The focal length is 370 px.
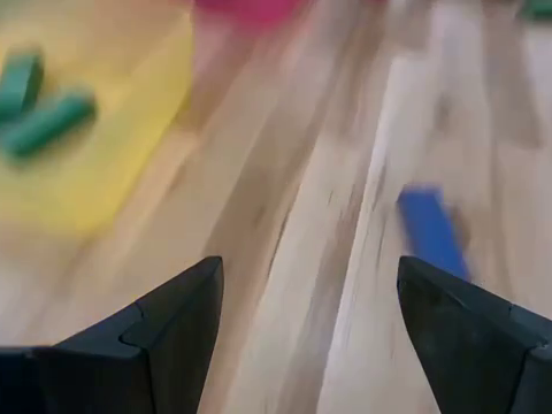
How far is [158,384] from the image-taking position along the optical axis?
6.3 centimetres

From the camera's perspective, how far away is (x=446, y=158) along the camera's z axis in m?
0.285

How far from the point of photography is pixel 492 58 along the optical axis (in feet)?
1.217

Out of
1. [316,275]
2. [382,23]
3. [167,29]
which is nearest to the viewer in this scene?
[316,275]

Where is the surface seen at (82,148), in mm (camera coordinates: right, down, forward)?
(-145, -43, 279)

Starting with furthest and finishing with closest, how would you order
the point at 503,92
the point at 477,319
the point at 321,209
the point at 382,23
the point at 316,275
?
the point at 382,23 → the point at 503,92 → the point at 321,209 → the point at 316,275 → the point at 477,319

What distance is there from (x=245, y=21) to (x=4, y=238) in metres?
0.299

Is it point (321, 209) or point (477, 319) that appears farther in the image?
point (321, 209)

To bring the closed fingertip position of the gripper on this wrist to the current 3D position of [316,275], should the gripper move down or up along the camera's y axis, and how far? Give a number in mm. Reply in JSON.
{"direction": "down", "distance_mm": 21}

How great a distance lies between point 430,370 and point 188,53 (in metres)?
0.279

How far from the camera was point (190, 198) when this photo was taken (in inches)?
10.12

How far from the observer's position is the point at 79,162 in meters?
0.198

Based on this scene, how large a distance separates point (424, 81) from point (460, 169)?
11.1 cm

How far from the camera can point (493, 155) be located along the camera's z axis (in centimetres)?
28.8

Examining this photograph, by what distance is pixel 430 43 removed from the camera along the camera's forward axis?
0.384 metres

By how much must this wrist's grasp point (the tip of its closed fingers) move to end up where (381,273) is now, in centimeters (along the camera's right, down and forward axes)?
(5.3, 2.0, 11.8)

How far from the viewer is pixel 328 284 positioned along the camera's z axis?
22.2 centimetres

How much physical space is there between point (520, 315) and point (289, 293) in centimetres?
15.7

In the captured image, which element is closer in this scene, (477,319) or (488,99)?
(477,319)

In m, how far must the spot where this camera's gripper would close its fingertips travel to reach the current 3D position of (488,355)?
0.051

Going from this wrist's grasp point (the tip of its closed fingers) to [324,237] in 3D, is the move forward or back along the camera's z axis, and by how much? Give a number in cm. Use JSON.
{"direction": "forward", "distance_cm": 13.1}

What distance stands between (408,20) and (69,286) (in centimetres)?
41.7

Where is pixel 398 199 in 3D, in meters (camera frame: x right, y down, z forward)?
(0.085, -0.005, 0.257)

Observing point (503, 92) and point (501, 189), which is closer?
point (501, 189)

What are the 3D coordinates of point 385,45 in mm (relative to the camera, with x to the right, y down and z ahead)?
(112, -165, 379)

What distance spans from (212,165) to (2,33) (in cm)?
25.8

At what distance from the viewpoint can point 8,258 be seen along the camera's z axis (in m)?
0.227
